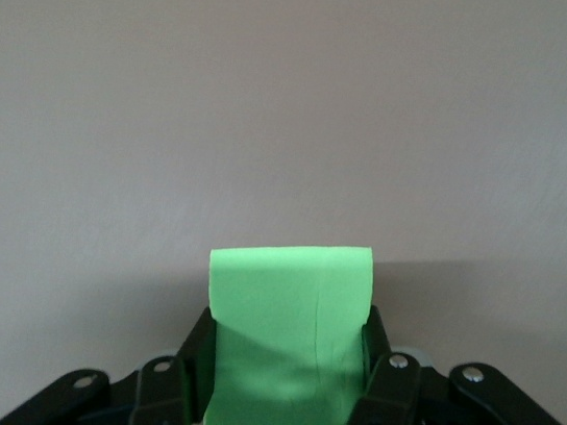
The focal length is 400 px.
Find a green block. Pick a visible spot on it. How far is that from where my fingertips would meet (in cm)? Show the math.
Where the fingertips would meet: at (291, 323), depth ≈ 16.4 cm
Green block: at (289, 307), depth ≈ 13.9 cm
Ahead = object depth − fingertip depth = 13.9 − 16.4 = -2.5 cm
Right of the fingertips ≈ 0.1 cm
Down from the fingertips ≈ -1.4 cm
Total distance = √(ahead² + right² + down²) = √((-2.5)² + 0.1² + (-1.4)²) = 2.9 cm
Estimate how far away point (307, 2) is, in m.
0.254
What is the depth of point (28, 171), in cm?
29.4
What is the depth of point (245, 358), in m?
0.139
